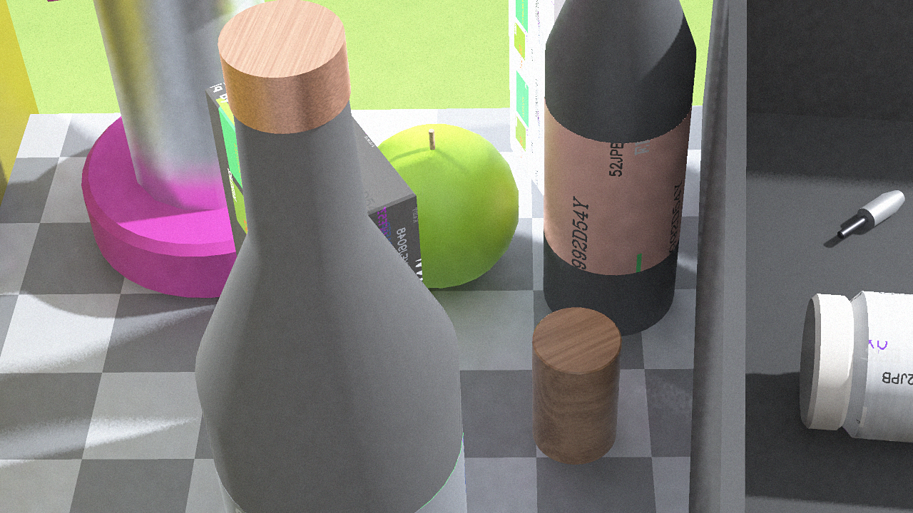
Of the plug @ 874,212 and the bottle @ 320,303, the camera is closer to the bottle.
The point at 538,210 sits 76.0cm from the camera.
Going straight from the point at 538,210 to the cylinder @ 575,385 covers 16.2cm.
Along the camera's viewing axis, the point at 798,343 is 69.1cm out.
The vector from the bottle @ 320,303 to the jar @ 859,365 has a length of 28.5cm.
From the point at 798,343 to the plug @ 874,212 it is 8.5cm.
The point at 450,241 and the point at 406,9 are 172.3cm apart.
